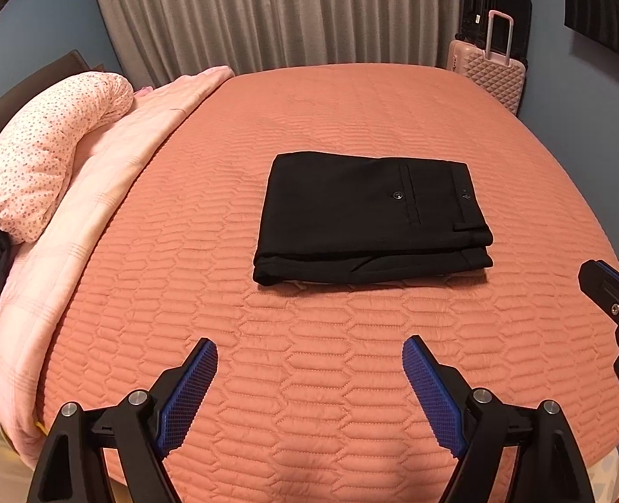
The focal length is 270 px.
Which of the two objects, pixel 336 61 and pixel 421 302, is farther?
pixel 336 61

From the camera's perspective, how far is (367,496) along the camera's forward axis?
0.548 ft

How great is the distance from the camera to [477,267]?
298mm

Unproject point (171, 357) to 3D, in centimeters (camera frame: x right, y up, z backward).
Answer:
(-16.3, -12.2, -27.1)

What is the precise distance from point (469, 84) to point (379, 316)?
1.078 meters

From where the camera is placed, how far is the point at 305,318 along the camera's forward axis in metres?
0.294

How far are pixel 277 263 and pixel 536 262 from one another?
0.383 meters

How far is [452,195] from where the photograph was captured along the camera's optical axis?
36.0 centimetres

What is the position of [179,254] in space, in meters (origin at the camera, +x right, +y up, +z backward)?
(-0.195, -0.002, -0.374)

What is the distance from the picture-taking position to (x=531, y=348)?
23.2 cm

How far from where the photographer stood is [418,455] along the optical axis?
0.613 feet

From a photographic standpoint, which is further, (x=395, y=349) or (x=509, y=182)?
(x=509, y=182)

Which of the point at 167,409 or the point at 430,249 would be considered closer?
the point at 167,409

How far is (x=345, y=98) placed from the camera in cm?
69.3

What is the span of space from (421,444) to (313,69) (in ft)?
4.008

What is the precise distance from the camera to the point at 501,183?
420 millimetres

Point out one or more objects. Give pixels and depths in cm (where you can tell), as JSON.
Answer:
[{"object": "black pants", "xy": [366, 221], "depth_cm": 35.4}, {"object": "curved pillow", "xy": [47, 151]}, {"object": "dark headboard", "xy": [12, 103]}, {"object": "salmon-orange quilted bedspread", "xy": [353, 370], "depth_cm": 25.2}, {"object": "pale pink checked blanket", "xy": [103, 186], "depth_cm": 47.0}]

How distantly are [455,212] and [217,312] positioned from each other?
13.59 inches
